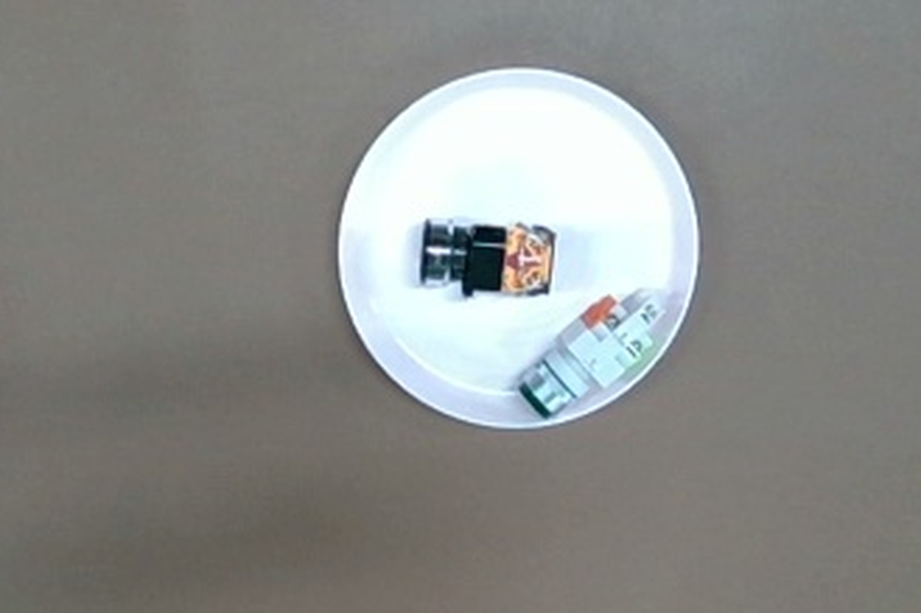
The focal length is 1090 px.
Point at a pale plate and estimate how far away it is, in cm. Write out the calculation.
Position in the image: (505, 146)
Endpoints: (340, 249), (698, 249)
Size in pixels = 698 - 340 = 358 px
True size ~ 18.5 cm
Distance = focal length * true size / size in pixels = 1090 * 18.5 / 358 = 56.3 cm
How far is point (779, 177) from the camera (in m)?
0.564
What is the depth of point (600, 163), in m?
0.561
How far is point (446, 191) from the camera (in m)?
0.566
